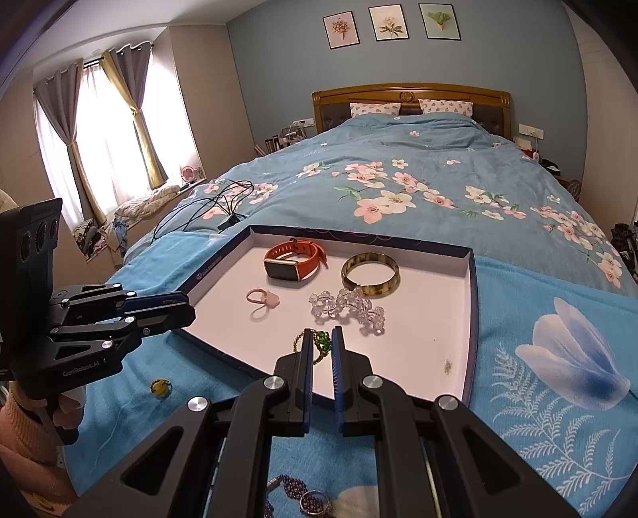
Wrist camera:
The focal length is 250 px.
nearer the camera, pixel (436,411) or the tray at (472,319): pixel (436,411)
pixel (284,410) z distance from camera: 3 in
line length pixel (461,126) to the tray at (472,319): 67 in
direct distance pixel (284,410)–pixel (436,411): 2 in
